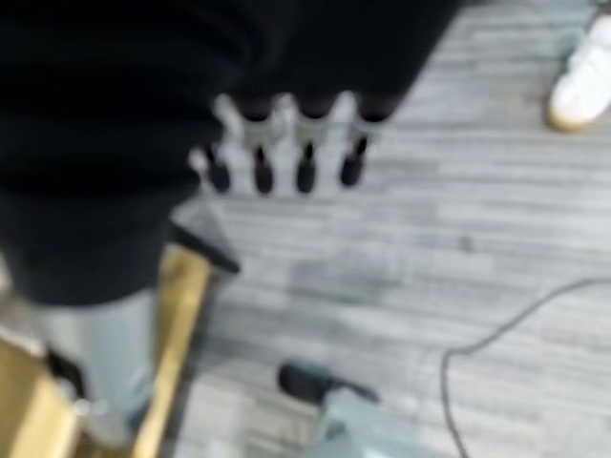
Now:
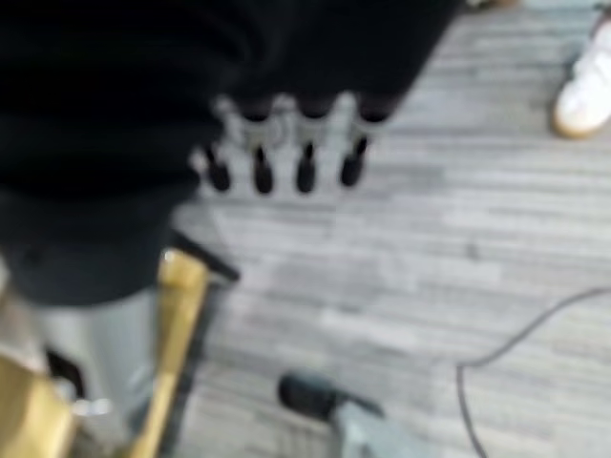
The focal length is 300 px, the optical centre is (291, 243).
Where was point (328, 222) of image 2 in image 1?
[327, 218]
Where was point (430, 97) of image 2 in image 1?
[427, 91]
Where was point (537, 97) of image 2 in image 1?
[532, 91]
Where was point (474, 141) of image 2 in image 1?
[469, 135]
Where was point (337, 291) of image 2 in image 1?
[334, 283]
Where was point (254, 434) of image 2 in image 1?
[255, 419]
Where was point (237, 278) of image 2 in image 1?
[238, 271]
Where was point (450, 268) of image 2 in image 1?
[443, 260]
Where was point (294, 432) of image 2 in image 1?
[293, 417]
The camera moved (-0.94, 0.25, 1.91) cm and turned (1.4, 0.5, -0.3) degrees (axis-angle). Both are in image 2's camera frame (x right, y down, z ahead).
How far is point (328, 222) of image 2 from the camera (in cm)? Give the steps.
Match in image 1: (327, 218)
Lens distortion: small
Corrected for the turn = (327, 218) rotated by (-1.4, -0.5, 0.3) degrees = (324, 226)
Parallax in x = 324 − 328 = -4 px, too small to triangulate
Depth ≈ 69.2 cm
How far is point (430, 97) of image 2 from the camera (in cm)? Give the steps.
Match in image 1: (427, 91)
Lens distortion: small
Corrected for the turn = (427, 91) rotated by (-1.4, -0.5, 0.3) degrees = (423, 101)
Parallax in x = 423 − 430 = -7 px, too small to triangulate
Depth ≈ 73.5 cm
